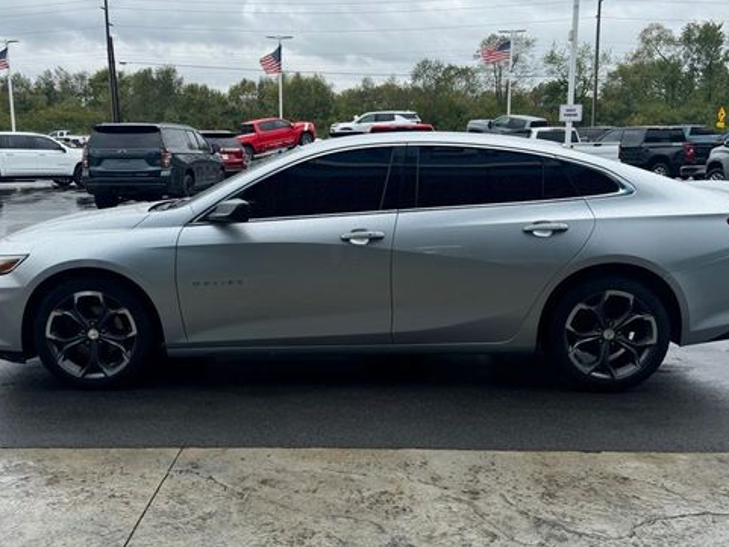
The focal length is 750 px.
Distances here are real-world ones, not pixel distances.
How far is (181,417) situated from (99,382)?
0.73m

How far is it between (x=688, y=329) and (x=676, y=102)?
6846 centimetres

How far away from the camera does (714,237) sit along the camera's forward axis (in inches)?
184

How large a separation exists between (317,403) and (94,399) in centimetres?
139

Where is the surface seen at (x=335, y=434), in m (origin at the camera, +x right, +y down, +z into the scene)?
(-0.16, 0.88, 4.19)

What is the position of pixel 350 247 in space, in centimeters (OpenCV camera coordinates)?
(-8, -16, 459)

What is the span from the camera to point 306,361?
554 centimetres

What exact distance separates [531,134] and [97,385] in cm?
2427

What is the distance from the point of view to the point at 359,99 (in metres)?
68.2

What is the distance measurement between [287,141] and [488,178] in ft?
106

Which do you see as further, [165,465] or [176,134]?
[176,134]

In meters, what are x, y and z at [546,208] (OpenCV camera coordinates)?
(1.14, -0.41, 4.73)

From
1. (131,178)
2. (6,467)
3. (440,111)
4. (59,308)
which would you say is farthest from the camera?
(440,111)

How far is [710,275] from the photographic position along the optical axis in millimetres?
4678

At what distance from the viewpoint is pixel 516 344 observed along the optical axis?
477cm

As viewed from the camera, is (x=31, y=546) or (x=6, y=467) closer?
(x=31, y=546)

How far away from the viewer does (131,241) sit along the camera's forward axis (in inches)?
183

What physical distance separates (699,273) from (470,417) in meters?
1.67

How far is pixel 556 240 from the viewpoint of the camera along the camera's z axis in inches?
182

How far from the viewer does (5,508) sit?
10.9 feet

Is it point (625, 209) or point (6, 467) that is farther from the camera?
point (625, 209)

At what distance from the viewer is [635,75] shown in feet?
221

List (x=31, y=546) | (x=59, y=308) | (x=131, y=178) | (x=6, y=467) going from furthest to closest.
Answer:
(x=131, y=178)
(x=59, y=308)
(x=6, y=467)
(x=31, y=546)
